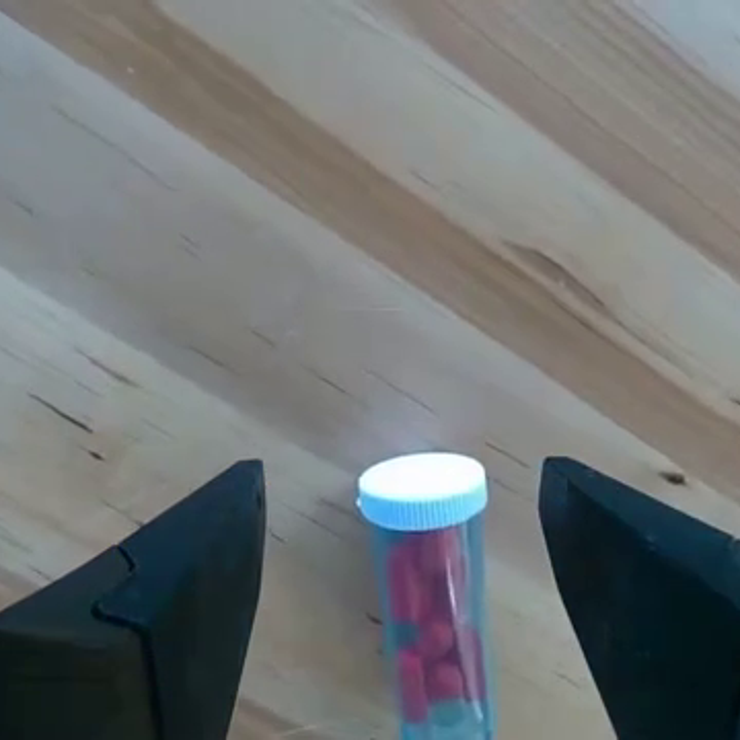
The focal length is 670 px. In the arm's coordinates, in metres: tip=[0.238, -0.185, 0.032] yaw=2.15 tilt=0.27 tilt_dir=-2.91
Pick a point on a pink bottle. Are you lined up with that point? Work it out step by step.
Pink bottle: pixel (422, 597)
Where the gripper would land: (378, 430)
Offset right in the image ≈ 0.005 m
Offset up in the image ≈ -0.027 m
Image right, in the arm's axes = (cos(yaw), sin(yaw)) = (cos(2.15), sin(2.15)) = (-0.547, 0.837)
Image up, in the arm's axes = (-sin(yaw), cos(yaw)) = (-0.837, -0.547)
Move = offset right · image right + offset up · image up = 0.005 · (-0.547, 0.837) + (-0.027) · (-0.837, -0.547) = (0.020, 0.019) m
New position = tip + move = (0.238, -0.185) + (0.020, 0.019) = (0.258, -0.166) m
Length of the move = √(0.020² + 0.019²) = 0.028 m
Lined up (within 0.02 m)? 0.028 ≥ 0.02, so no
